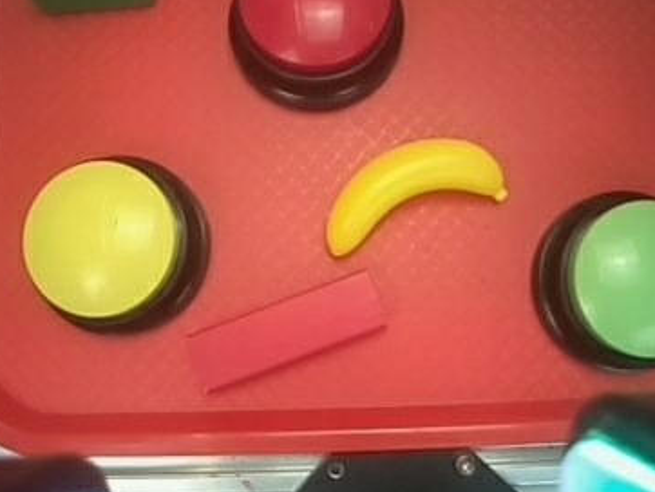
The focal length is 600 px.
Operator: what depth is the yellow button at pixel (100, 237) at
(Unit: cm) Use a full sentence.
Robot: The range from the camera to the yellow button at pixel (100, 237) is 25.8 centimeters.
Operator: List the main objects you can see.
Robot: Red, yellow and green buttons, banana, red block, red tray
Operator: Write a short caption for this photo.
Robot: A toy banana and a red block lie among colorful push buttons on a red tray.
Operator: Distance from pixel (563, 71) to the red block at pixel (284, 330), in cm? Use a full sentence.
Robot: distance from the red block at pixel (284, 330) to pixel (563, 71) is roughly 19.1 centimeters
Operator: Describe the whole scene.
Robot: A red textured tray holds three dome-shaped buttons with black bases, colored red, yellow and green. A yellow toy banana and a red rectangular block lie between them. A bit of a green object shows at the top left, and metal and black hardware is visible beyond the tray's near edge.
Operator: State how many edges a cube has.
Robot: 12 edges
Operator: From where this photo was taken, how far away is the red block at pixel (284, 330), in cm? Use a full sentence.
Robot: Looking through the camera, the red block at pixel (284, 330) is about 27.4 centimeters away.
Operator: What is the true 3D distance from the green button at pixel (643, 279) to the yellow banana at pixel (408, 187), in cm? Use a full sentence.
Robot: Measured point to point, the green button at pixel (643, 279) and the yellow banana at pixel (408, 187) are 11.1 centimeters apart.
